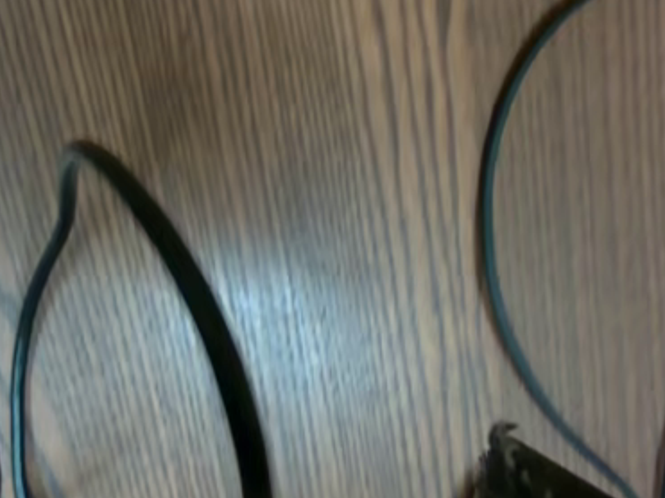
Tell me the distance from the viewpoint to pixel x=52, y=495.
The distance between the camera and pixel x=52, y=495 comes out to 19.6 centimetres.
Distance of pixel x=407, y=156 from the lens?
Along the camera's viewing axis, pixel x=407, y=156 is 20.8 centimetres out.
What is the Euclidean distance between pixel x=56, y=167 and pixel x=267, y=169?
The vector from pixel x=56, y=167 to pixel x=267, y=169 has a length of 6.8 centimetres.
